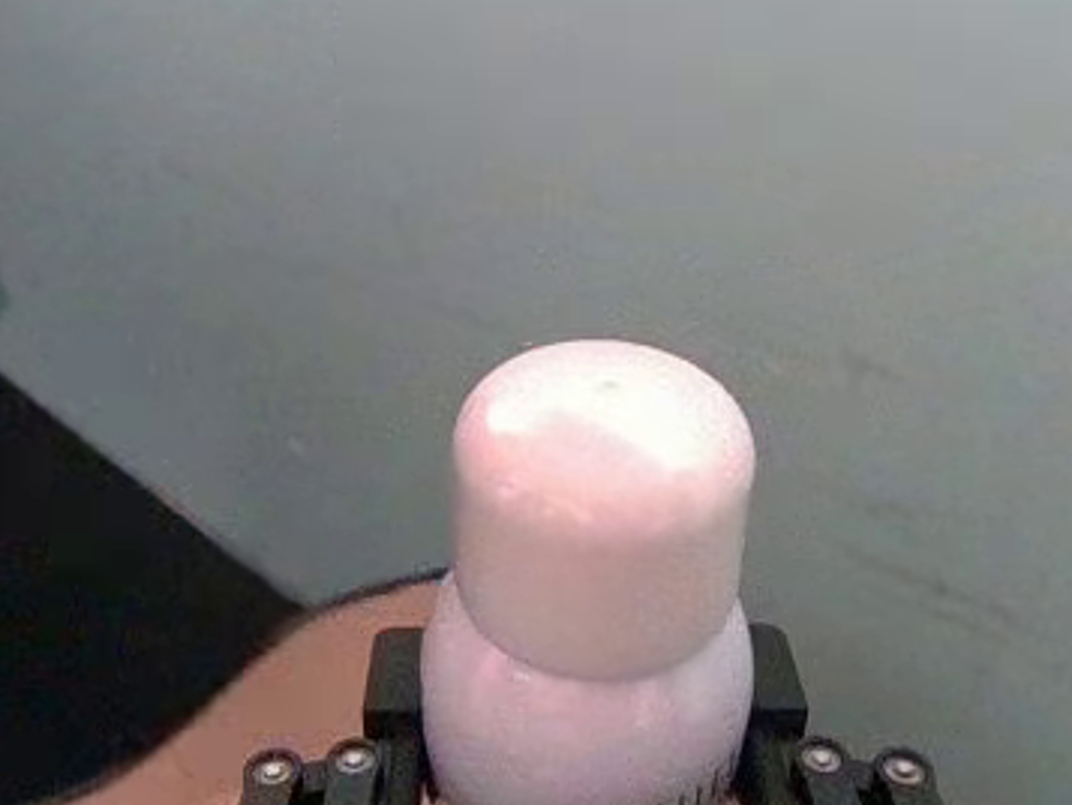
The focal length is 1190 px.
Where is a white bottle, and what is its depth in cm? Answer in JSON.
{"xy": [587, 644], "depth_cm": 12.5}
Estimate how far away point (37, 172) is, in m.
0.742
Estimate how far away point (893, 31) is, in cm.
36.0
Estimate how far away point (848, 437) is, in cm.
38.6
